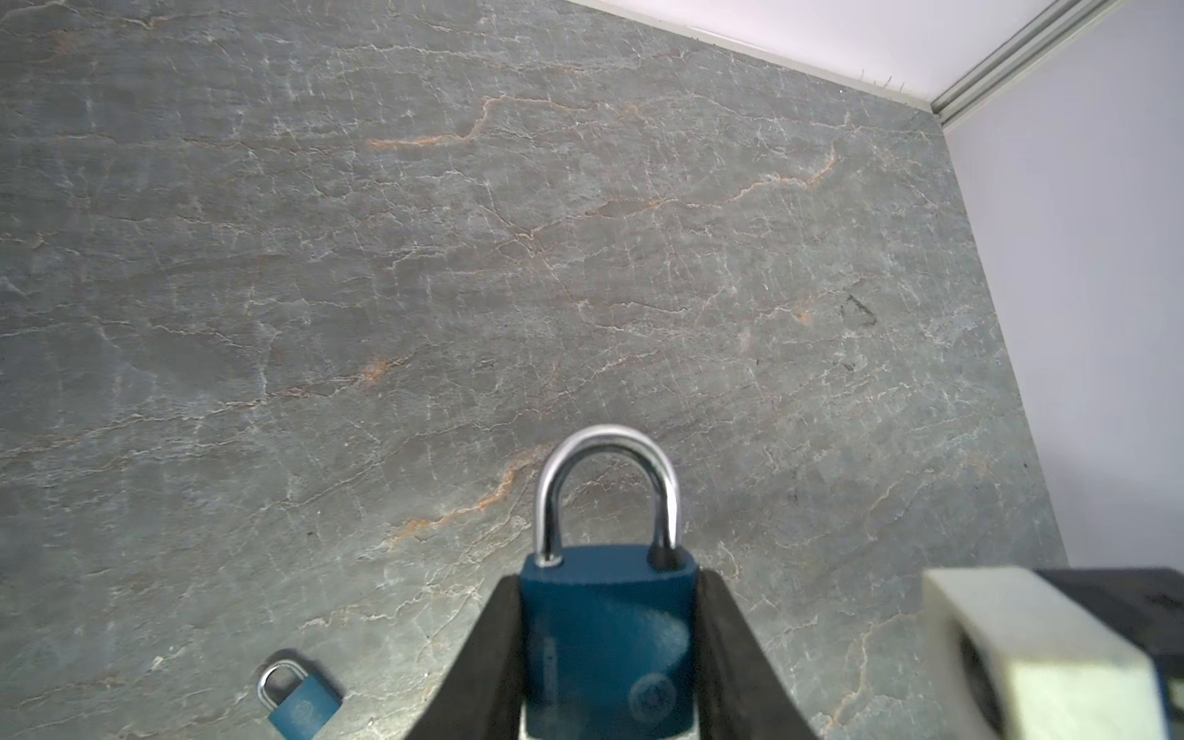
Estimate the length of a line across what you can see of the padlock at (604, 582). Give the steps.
Actual span ≈ 3.5 cm
Edges: (520, 582), (695, 582)
Span in pixels = 695 - 520 = 175 px
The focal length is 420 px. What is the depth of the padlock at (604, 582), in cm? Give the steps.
Distance = focal length * actual span / span in pixels = 420 * 3.5 / 175 = 8.4 cm
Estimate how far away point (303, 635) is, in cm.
23.8
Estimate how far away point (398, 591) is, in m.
0.257
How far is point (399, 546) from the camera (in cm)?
26.2
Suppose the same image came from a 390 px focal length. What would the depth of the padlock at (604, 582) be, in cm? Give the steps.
Distance = focal length * actual span / span in pixels = 390 * 3.5 / 175 = 7.8 cm
